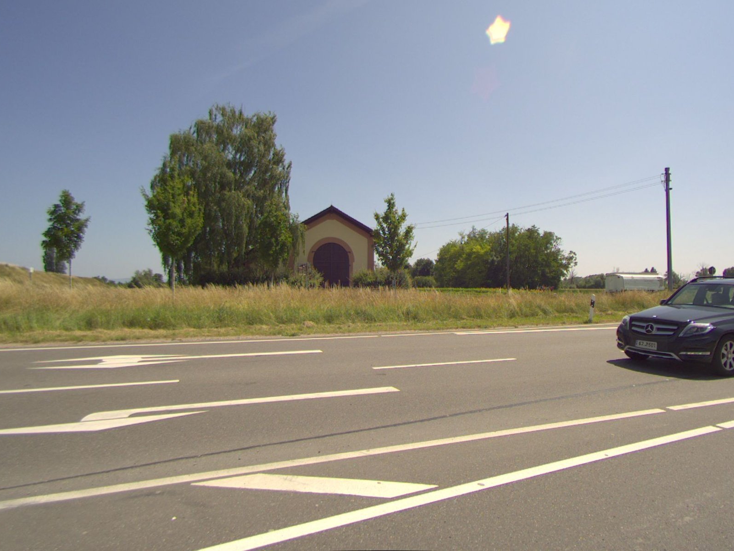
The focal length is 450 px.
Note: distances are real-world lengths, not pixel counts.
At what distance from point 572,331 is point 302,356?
8.36 meters

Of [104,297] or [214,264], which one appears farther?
[214,264]

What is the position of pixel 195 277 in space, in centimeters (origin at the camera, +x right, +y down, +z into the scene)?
(-1574, 13, 4217)

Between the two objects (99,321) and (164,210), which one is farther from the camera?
(164,210)

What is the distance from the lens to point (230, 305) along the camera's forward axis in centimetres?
1483

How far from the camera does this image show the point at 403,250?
2059 centimetres

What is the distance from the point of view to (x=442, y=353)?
8765 mm

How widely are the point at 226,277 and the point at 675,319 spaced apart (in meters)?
32.6

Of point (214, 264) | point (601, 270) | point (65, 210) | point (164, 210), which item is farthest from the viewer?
point (601, 270)

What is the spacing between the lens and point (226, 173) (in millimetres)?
35088

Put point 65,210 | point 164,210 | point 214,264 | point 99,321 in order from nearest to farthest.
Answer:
point 99,321
point 164,210
point 65,210
point 214,264

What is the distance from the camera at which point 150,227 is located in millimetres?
17863

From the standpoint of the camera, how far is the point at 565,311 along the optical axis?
19508mm

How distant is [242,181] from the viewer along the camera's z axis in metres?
41.3

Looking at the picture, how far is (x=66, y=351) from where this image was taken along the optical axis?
8695 mm

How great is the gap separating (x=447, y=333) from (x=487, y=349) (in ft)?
8.62

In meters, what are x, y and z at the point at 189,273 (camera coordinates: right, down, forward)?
(-16.11, -0.16, 41.74)

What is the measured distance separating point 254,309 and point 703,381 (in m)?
12.0

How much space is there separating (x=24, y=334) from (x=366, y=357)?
8.33 m

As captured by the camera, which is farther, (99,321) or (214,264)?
(214,264)

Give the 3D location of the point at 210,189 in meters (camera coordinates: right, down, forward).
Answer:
(-12.02, -6.31, 35.28)

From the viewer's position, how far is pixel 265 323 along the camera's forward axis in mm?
13891

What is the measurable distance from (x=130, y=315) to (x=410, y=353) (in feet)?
29.8
